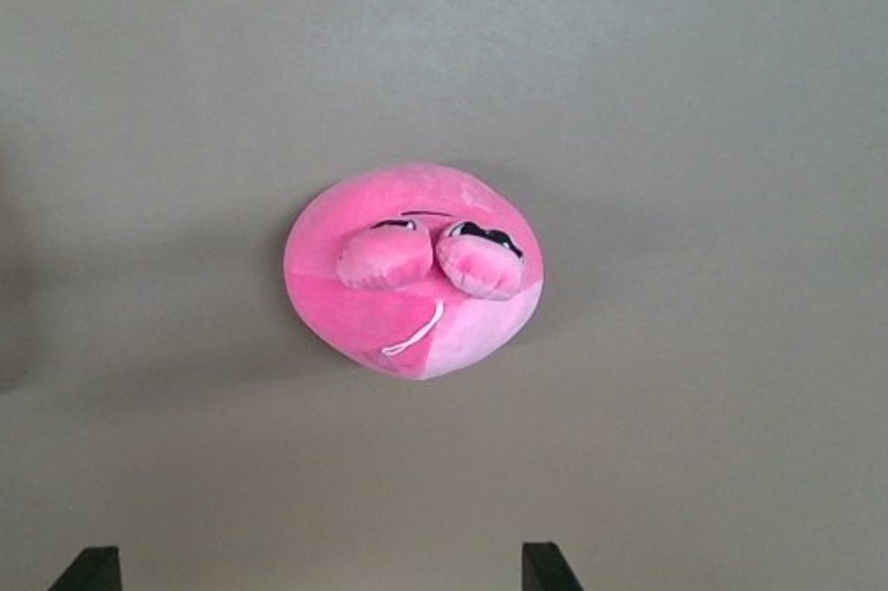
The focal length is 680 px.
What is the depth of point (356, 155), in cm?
54.8
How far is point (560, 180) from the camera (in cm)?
55.1
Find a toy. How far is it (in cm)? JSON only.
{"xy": [410, 266], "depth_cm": 38.1}
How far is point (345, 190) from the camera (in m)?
0.47
